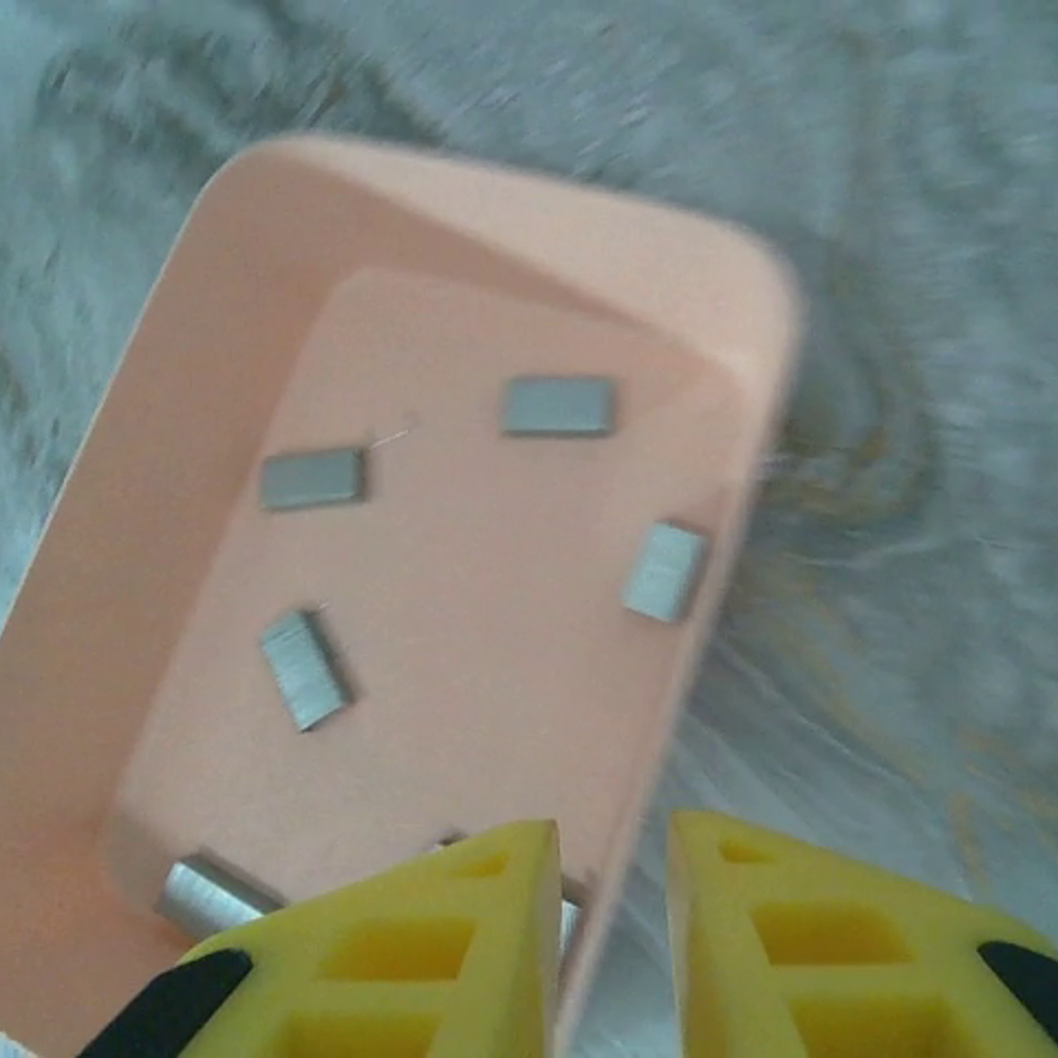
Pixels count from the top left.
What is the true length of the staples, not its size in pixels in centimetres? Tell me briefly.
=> Estimated 2.6 cm.
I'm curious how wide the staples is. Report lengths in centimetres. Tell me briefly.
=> 1.4 cm
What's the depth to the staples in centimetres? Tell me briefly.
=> 19.7 cm, roughly.
